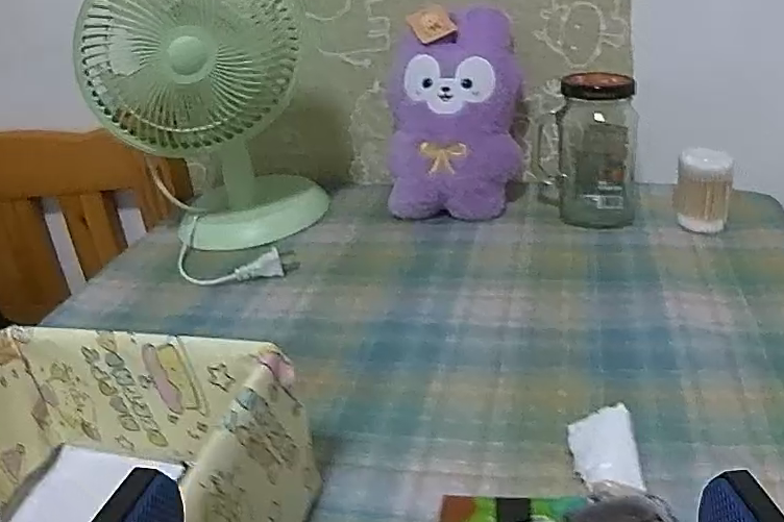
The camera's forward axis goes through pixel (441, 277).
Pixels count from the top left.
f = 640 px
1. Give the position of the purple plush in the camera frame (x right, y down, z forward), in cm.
[1.4, -19.8, 61.0]
